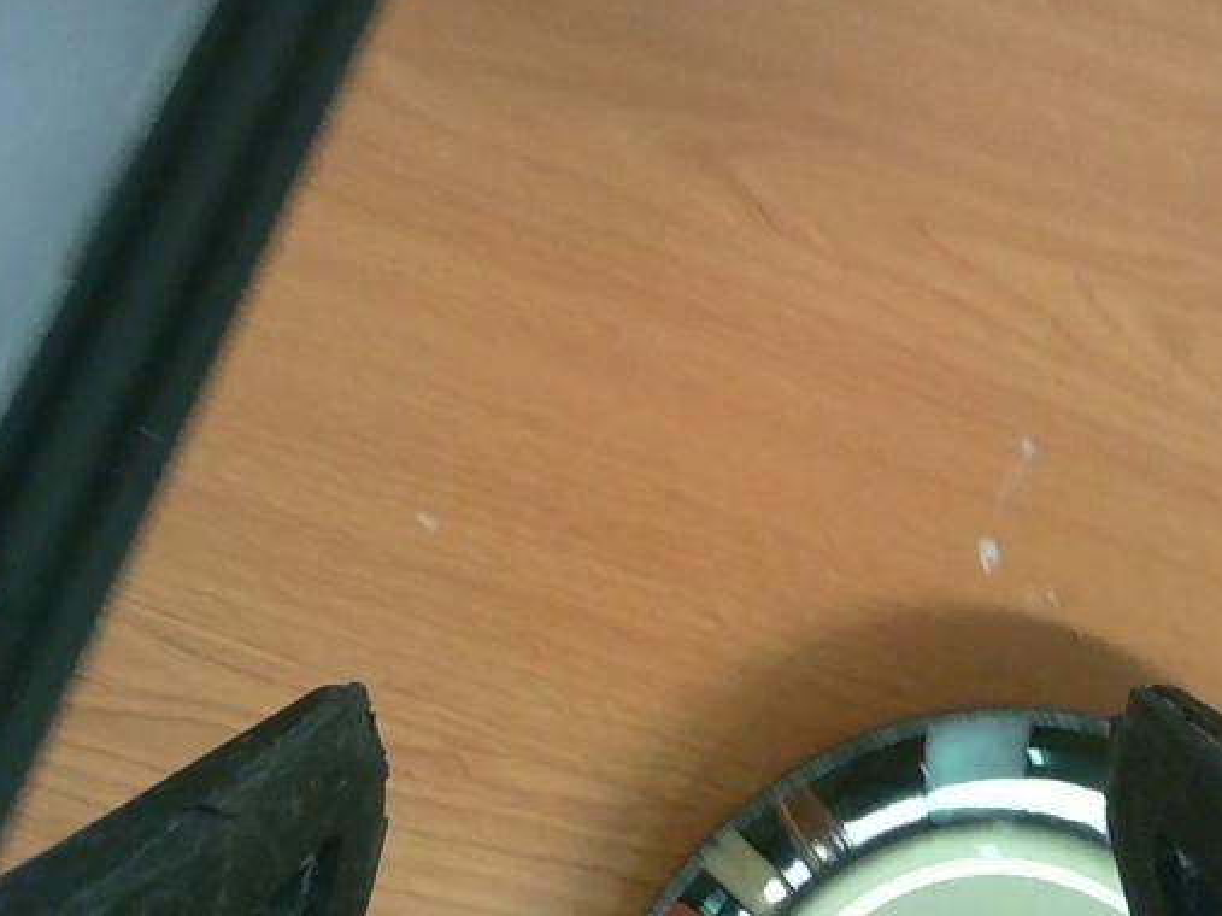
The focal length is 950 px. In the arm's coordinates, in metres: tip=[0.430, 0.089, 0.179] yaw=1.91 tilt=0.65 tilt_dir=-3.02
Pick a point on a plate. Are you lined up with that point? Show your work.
Plate: at (938, 842)
Going straight down, the gripper lands at: (646, 643)
Offset right in the picture ≈ 0.078 m
Offset up in the picture ≈ -0.051 m
Picture right, in the arm's axes = (cos(yaw), sin(yaw)) = (cos(1.91), sin(1.91)) = (-0.333, 0.943)
Picture up, in the arm's axes = (-sin(yaw), cos(yaw)) = (-0.943, -0.333)
Move = offset right × picture right + offset up × picture up = 0.078 × (-0.333, 0.943) + (-0.051) × (-0.943, -0.333) = (0.022, 0.091) m
New position = tip + move = (0.430, 0.089) + (0.022, 0.091) = (0.452, 0.180) m
Length of the move = √(0.022² + 0.091²) = 0.094 m
Lined up (within 0.02 m)? 0.094 ≥ 0.02, so no
